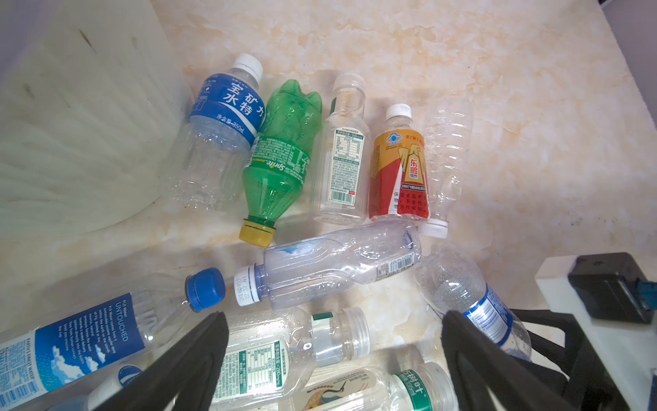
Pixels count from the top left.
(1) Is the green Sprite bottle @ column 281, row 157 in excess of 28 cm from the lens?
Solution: no
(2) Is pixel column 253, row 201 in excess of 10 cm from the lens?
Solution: yes
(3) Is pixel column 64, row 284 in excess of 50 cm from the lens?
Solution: no
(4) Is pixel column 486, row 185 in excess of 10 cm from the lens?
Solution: yes
